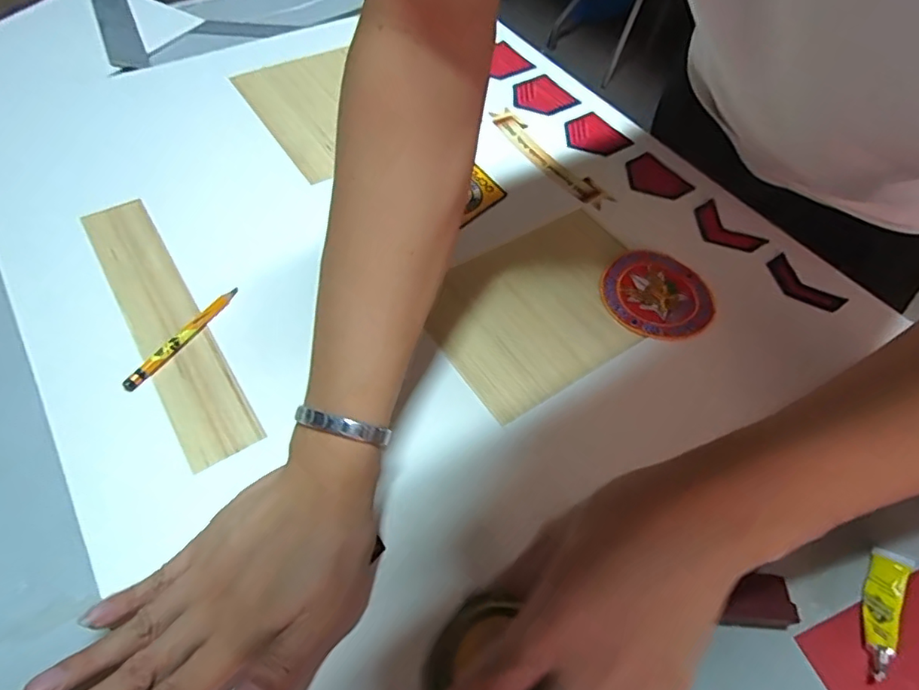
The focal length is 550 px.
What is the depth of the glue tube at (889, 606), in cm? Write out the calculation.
Opposite edges: (899, 555), (872, 680)
Actual span parallel to the image plane: about 7.5 cm
Apparent span = sqrt((899 - 872)^2 + (680 - 555)^2) = 128 px
Depth = focal length * actual span / apparent span = 550 * 7.5 / 128 = 32.2 cm
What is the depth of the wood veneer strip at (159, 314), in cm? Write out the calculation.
Opposite edges: (104, 209), (228, 457)
Actual span parallel to the image plane: about 20.7 cm
Apparent span = sqrt((228 - 104)^2 + (457 - 209)^2) = 277 px
Depth = focal length * actual span / apparent span = 550 * 20.7 / 277 = 41.1 cm
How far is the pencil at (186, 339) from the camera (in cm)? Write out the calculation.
Opposite edges: (124, 389), (237, 288)
Actual span parallel to the image plane: about 11.0 cm
Apparent span = sqrt((237 - 124)^2 + (389 - 288)^2) = 152 px
Depth = focal length * actual span / apparent span = 550 * 11.0 / 152 = 39.8 cm
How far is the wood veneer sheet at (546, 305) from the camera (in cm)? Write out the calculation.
Opposite edges: (447, 357), (624, 246)
Actual span parallel to the image plane: about 16.8 cm
Apparent span = sqrt((624 - 447)^2 + (357 - 246)^2) = 209 px
Depth = focal length * actual span / apparent span = 550 * 16.8 / 209 = 44.2 cm
